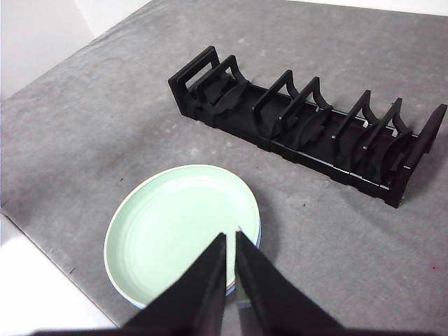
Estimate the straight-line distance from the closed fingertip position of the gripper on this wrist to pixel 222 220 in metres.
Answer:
0.303

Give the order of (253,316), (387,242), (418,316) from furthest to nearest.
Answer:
(387,242) > (418,316) > (253,316)

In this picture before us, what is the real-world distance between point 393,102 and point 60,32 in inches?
59.99

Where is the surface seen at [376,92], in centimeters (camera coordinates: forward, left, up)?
(53.4, -24.7, 12.5)

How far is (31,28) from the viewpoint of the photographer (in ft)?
4.500

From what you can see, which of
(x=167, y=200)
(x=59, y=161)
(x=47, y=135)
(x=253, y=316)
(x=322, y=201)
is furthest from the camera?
(x=47, y=135)

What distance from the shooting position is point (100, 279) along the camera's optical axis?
418 millimetres

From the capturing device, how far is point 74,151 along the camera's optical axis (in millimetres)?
601

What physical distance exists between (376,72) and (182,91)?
34.8cm

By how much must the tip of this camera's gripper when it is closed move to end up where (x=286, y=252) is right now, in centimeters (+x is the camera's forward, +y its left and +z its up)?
(26.7, -6.9, -7.6)

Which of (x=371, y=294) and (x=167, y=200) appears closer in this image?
(x=371, y=294)

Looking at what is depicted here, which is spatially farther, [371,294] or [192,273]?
[371,294]

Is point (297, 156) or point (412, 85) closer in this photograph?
point (297, 156)

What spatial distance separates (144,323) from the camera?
0.068 m

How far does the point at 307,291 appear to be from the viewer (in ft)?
1.169

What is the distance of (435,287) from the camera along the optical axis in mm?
331

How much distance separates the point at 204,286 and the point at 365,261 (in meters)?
0.334

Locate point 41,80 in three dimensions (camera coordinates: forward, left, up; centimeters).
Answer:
(81.4, 48.2, 22.1)

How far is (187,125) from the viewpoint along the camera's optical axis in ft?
1.911

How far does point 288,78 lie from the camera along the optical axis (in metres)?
0.501

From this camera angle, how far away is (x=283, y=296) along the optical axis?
77 mm

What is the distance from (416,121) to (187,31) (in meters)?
0.591

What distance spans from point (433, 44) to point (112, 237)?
2.093 ft

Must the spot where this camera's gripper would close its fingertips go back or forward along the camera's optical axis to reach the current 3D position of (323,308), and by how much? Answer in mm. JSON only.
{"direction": "forward", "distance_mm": 218}

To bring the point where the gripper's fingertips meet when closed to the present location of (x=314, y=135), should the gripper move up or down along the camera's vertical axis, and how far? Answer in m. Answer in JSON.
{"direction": "up", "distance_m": 0.077}

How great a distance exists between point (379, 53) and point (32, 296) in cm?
69.5

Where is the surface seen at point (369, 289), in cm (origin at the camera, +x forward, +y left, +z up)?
(34.4, -15.2, -13.3)
